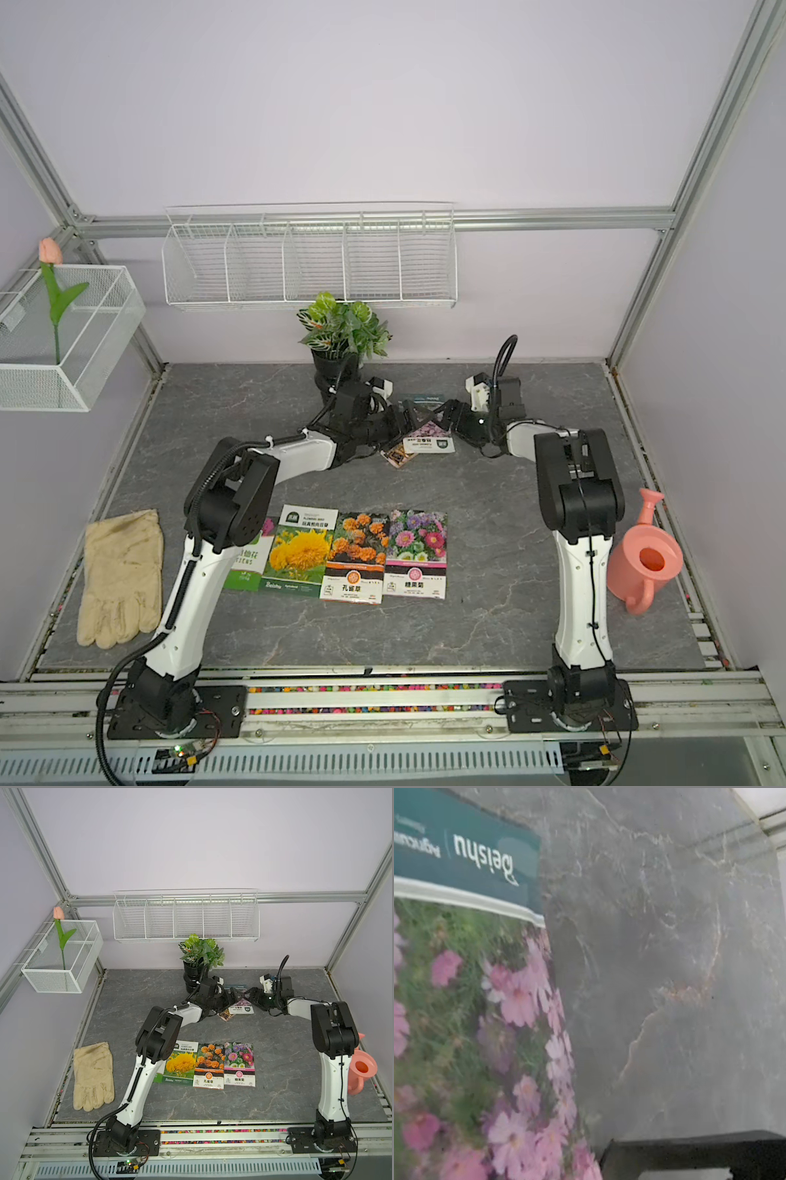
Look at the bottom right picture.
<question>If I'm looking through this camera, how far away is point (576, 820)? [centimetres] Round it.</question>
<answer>20 centimetres.</answer>
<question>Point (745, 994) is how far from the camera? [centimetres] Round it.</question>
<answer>35 centimetres.</answer>
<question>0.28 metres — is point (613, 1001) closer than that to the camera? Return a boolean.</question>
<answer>True</answer>
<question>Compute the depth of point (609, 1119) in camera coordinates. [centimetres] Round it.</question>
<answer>18 centimetres.</answer>
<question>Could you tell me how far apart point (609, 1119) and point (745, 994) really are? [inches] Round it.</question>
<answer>8 inches.</answer>
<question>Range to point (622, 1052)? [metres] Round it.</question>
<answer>0.20 metres.</answer>
